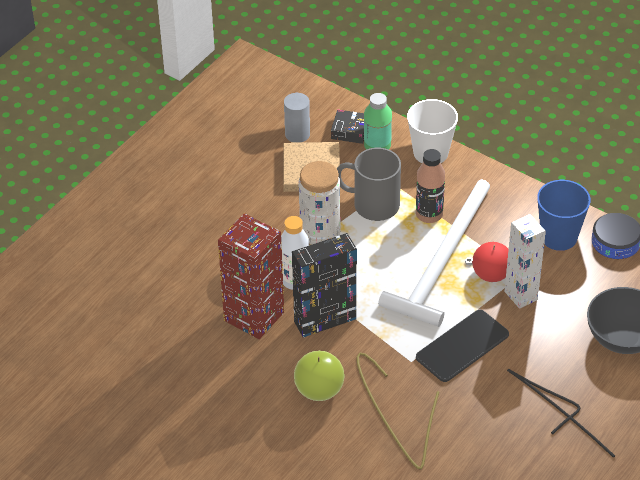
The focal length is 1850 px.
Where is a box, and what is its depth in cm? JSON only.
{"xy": [348, 126], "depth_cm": 338.9}
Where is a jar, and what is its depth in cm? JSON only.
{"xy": [319, 201], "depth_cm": 313.4}
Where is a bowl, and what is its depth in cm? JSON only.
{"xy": [616, 319], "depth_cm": 309.6}
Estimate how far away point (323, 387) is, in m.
2.95
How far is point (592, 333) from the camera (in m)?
3.03
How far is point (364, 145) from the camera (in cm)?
338.6
